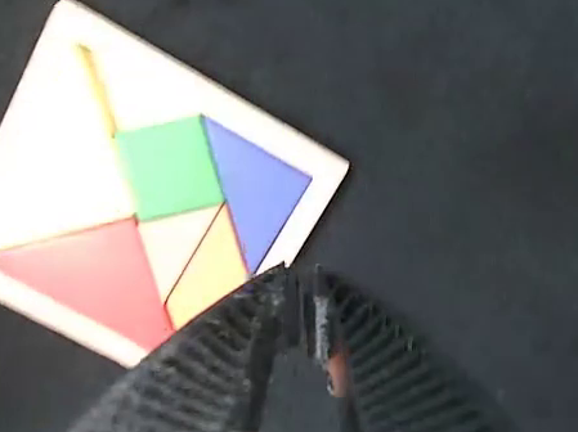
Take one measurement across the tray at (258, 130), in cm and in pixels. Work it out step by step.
True size ≈ 12.7 cm
Edge pixels: (64, 334), (207, 77)
Apparent size = √((207 − 64)² + (334 − 77)²) = 294 px
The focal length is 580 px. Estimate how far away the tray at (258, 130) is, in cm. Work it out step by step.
Distance = focal length × true size / apparent size = 580 × 12.7 / 294 = 25.1 cm
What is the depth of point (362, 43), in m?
0.23
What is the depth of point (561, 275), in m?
0.25
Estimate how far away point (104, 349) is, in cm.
25.4
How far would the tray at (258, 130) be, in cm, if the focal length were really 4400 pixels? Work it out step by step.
Distance = focal length × true size / apparent size = 4400 × 12.7 / 294 = 190.1 cm
